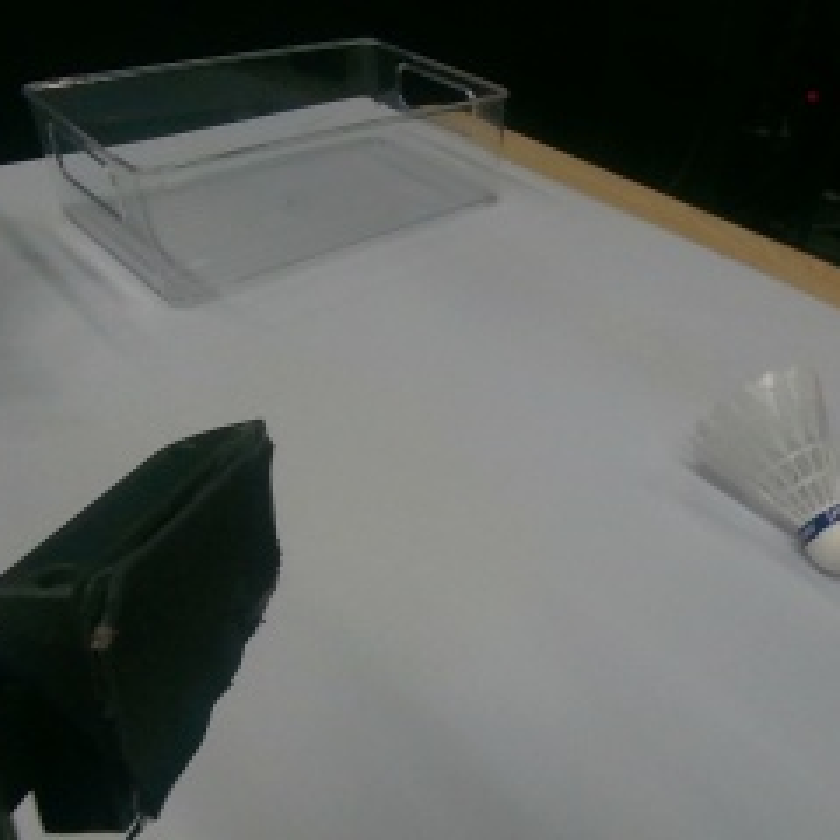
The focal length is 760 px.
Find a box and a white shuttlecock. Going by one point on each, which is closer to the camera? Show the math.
Box: at (243, 162), depth ≈ 40.0 cm
White shuttlecock: at (764, 456), depth ≈ 30.9 cm
Depths: 30.9 < 40.0
Closer: white shuttlecock
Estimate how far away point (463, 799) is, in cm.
22.6
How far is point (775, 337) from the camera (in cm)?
44.3
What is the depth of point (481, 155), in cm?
52.3
